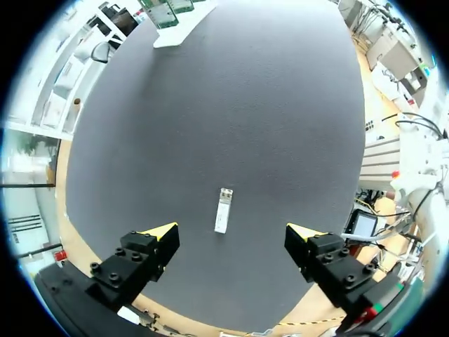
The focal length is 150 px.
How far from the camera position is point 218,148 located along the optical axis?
7.34 inches

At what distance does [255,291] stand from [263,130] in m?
0.236

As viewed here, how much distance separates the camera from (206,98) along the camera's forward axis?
0.192m

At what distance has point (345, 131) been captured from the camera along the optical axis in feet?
0.554

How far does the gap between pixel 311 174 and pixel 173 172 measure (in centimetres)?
18.4

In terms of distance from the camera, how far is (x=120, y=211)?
0.197m

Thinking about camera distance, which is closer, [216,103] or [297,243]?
[297,243]

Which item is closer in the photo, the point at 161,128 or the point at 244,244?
the point at 244,244

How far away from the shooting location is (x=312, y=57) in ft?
0.582

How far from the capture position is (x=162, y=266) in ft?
0.225

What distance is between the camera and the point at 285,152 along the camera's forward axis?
17.8cm

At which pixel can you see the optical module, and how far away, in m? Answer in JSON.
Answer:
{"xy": [223, 209], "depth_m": 0.177}

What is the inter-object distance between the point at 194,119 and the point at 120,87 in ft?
0.743

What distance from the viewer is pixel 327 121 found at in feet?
0.568

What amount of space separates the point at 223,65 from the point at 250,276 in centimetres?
32.4

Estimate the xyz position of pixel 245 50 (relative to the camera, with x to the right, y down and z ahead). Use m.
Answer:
(0.025, -0.208, 0.191)

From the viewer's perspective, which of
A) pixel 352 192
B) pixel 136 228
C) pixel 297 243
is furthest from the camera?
pixel 136 228

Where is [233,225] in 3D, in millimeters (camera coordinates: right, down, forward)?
(2, 68, 179)
